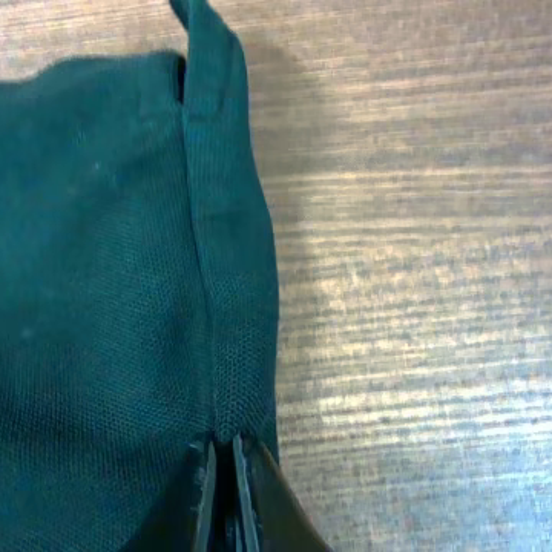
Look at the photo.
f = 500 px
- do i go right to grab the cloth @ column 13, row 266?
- no
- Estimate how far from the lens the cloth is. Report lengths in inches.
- 4.9 in
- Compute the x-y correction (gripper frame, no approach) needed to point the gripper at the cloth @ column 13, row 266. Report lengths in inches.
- left: 2.2 in, up: 0.8 in
